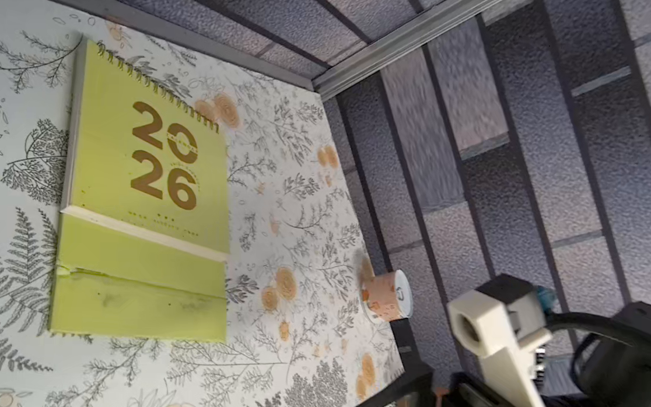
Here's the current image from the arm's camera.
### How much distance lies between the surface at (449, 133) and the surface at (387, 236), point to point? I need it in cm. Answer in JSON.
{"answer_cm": 21}

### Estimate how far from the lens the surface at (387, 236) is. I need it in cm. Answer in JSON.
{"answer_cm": 78}

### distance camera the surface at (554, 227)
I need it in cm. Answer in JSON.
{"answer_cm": 66}

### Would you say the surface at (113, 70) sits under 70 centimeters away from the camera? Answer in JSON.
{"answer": true}

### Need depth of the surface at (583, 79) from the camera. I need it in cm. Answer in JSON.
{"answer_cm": 64}

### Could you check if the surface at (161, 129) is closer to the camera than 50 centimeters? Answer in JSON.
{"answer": true}

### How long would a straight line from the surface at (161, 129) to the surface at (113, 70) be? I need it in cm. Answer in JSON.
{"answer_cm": 6}

